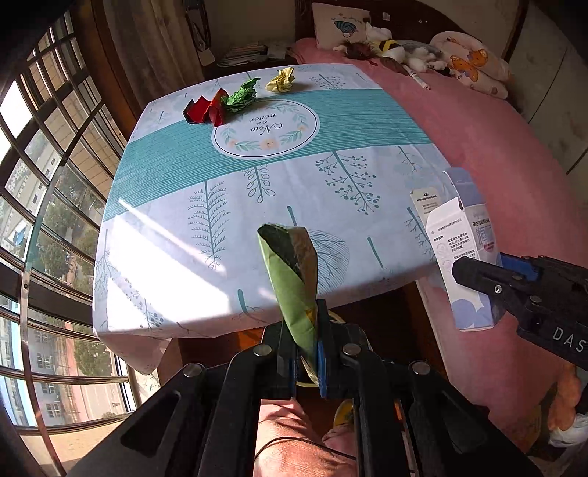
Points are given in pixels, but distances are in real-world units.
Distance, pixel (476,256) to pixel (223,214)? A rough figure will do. 28 centimeters
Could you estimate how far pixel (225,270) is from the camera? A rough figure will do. 26 centimeters
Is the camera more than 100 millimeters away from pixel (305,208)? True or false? True
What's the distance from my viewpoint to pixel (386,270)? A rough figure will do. 27 centimeters
